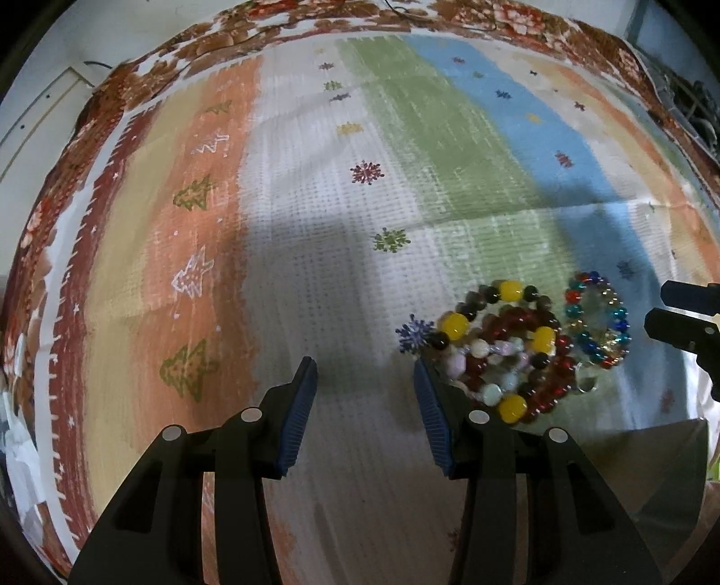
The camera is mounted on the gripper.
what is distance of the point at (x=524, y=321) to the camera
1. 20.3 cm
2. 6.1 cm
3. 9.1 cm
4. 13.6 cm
4.
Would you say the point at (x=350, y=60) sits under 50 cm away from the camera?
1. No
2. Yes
2.
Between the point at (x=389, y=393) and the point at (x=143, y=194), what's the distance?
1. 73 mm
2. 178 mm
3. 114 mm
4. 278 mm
4.
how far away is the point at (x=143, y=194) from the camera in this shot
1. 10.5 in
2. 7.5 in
2.
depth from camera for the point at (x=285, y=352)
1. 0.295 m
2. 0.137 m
2.
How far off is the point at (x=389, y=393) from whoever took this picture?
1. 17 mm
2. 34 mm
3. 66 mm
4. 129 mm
4.
